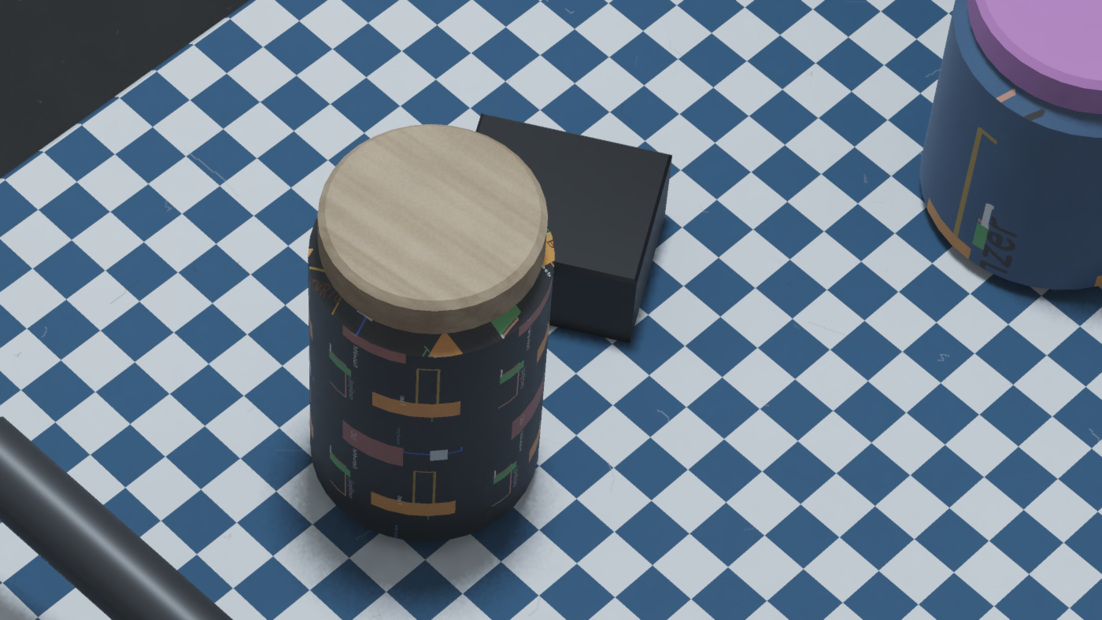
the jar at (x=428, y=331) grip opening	6.6 centimetres
